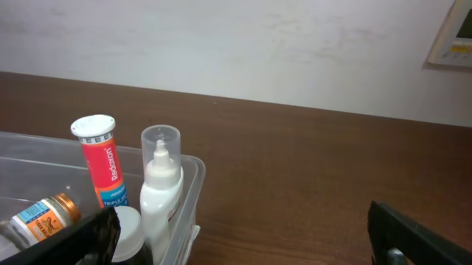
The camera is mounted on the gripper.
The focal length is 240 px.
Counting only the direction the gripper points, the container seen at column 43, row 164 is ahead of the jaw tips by 0.16 m.
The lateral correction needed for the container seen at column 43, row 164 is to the left.
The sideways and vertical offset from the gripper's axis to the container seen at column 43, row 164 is 0.22 m to the left and 0.07 m down.
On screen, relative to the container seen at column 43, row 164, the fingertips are lower.
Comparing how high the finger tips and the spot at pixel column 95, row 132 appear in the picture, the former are lower.
